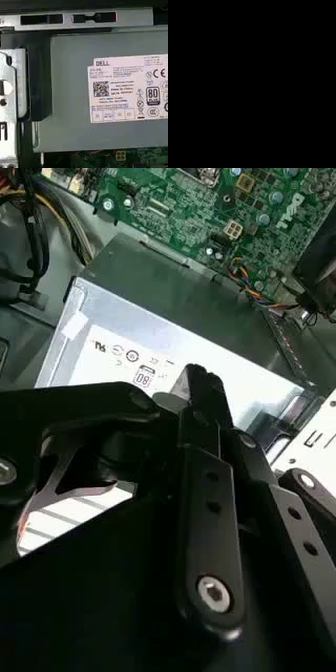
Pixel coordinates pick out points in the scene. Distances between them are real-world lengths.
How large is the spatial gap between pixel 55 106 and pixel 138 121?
0.182ft

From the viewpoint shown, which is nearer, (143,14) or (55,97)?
(143,14)

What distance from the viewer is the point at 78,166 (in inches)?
14.68

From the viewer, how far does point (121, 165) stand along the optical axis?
367 mm

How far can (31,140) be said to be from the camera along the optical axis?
0.233 metres

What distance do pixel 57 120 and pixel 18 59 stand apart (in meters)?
0.048

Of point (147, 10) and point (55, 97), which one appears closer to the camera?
point (147, 10)

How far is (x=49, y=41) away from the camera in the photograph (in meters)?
0.223

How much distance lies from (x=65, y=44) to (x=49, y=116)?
0.048 metres

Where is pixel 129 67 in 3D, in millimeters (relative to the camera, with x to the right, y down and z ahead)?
(30, -11, 221)

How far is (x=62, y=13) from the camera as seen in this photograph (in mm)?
213

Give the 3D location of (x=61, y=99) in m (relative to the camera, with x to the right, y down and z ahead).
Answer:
(-0.014, 0.010, 0.227)

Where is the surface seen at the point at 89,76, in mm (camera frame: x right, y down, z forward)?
(4, -5, 224)

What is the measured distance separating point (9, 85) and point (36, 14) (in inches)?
1.87

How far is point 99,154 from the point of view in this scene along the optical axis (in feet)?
1.211

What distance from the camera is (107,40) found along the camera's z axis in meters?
0.220

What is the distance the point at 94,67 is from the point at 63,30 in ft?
0.103

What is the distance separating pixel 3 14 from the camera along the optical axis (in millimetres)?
218

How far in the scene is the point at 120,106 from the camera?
224 millimetres
